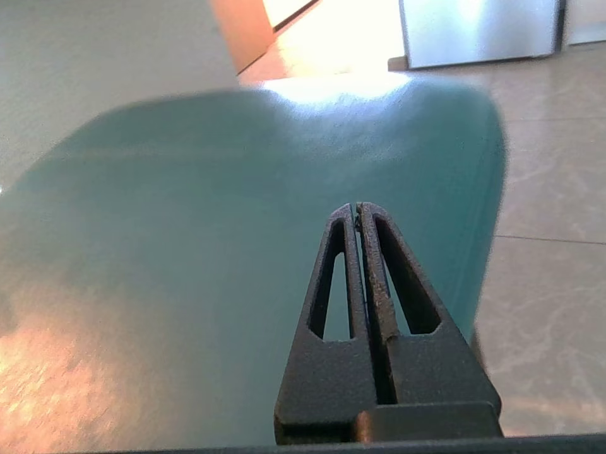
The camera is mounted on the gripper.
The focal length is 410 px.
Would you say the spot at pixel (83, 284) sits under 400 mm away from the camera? Yes.
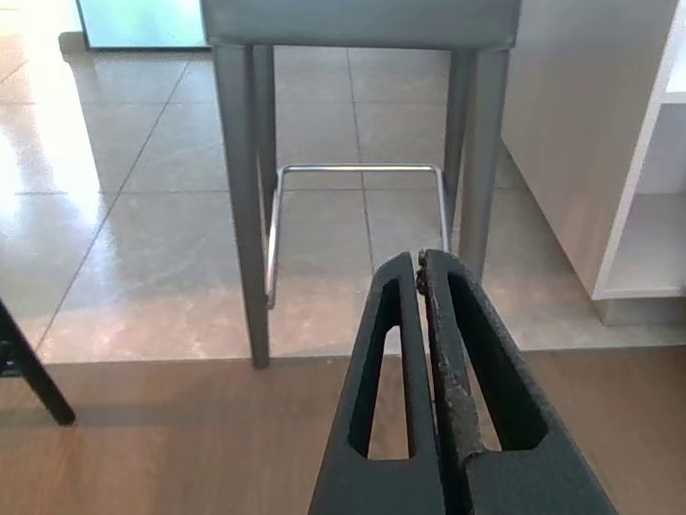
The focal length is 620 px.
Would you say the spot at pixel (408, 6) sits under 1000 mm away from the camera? Yes.
